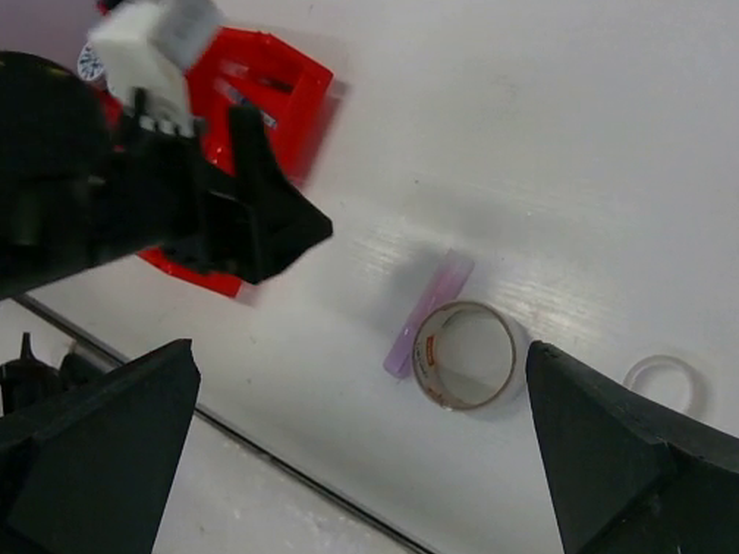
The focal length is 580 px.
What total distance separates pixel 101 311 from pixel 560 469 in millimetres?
667

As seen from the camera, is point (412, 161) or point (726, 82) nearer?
point (726, 82)

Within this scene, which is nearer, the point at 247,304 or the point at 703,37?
the point at 703,37

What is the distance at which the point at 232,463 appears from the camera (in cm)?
55.1

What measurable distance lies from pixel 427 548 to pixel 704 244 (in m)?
0.314

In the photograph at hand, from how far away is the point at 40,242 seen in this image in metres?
0.251

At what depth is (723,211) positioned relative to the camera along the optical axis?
404 millimetres

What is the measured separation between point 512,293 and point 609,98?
0.175 meters

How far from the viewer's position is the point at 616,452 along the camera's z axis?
3.56 inches

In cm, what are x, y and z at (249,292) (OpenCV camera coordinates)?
(-12.1, 1.6, 58.6)

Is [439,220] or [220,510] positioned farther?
[220,510]

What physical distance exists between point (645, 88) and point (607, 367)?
0.220 meters

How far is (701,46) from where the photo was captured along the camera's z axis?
0.432 metres

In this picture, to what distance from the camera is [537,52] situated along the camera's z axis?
0.493 m

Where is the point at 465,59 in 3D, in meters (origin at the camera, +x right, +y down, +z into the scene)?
(0.088, -0.199, 0.524)

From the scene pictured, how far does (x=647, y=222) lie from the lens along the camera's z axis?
16.79 inches

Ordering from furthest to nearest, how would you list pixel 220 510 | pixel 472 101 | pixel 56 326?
pixel 56 326
pixel 220 510
pixel 472 101

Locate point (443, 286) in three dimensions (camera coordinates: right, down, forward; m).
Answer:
(0.063, 0.008, 0.486)

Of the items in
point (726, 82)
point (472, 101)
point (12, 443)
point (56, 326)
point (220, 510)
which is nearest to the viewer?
point (12, 443)

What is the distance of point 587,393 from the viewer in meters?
0.105

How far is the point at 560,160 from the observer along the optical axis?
466mm

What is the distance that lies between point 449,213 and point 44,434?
440mm

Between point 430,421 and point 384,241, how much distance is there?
0.165m
